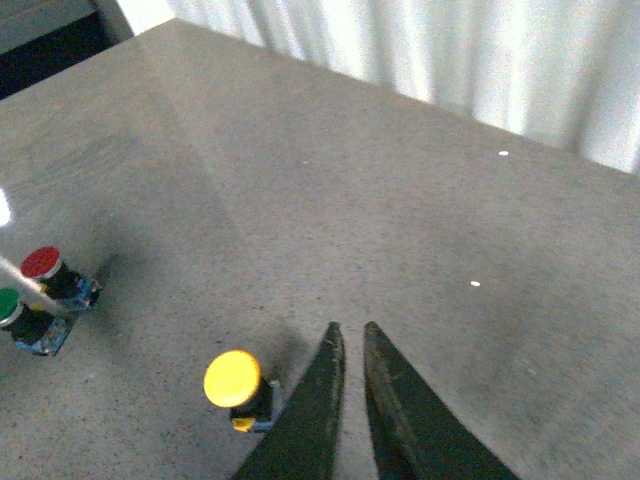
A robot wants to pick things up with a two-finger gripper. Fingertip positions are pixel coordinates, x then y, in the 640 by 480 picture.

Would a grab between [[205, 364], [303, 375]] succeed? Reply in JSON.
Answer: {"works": true}

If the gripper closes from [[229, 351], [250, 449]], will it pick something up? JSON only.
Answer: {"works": true}

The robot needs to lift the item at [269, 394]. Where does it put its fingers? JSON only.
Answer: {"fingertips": [[217, 429], [278, 362]]}

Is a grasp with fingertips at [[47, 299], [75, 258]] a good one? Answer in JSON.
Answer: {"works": true}

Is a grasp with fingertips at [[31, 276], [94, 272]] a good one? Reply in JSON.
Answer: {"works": true}

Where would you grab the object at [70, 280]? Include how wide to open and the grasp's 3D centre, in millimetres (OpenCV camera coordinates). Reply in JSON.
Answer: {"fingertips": [[28, 281], [92, 274]], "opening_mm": 78, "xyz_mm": [-273, 35, 414]}

